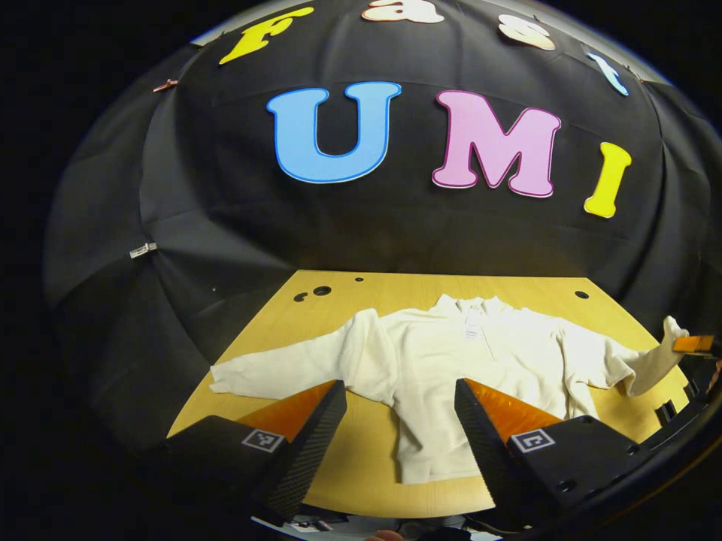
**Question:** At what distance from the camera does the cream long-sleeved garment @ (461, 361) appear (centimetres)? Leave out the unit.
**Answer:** 39.3

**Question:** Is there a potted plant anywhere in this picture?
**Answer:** No, there isn't one.

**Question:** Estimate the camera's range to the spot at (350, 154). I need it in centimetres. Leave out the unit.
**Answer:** 52.2

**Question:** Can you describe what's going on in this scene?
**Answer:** A cream long-sleeved top is spread out on a yellow wooden table, with a gripper's two fingers in the foreground and another gripper partly visible at the right near one sleeve. Behind the table hangs a black cloth backdrop decorated with colorful letters reading "Fast UMI".

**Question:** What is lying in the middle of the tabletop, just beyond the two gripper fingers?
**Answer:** A cream long-sleeved top

